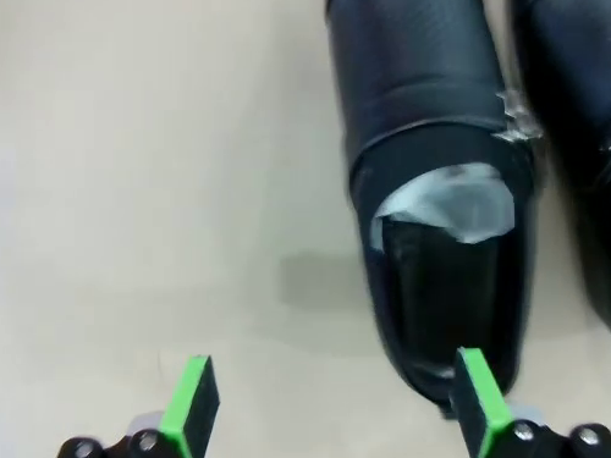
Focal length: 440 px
Of the spot at pixel [380, 446] and the spot at pixel [345, 60], which has the smaller depth?
(1) the spot at pixel [345, 60]
(2) the spot at pixel [380, 446]
1
Hey, which is nearer the camera, the spot at pixel [537, 314] or the spot at pixel [557, 67]?
(1) the spot at pixel [537, 314]
(2) the spot at pixel [557, 67]
2
Which of the two, the spot at pixel [230, 73] or the spot at pixel [417, 164], is further from the camera?
(1) the spot at pixel [417, 164]
(2) the spot at pixel [230, 73]
2
Distance of the spot at pixel [236, 136] from camera < 4 inches?
(1) No
(2) Yes
1
How long would a straight line from the spot at pixel [230, 73] to the spot at pixel [537, 314] be?
(1) 3.3 inches
(2) 5.5 inches
(3) 15.3 inches
(4) 9.2 inches
4
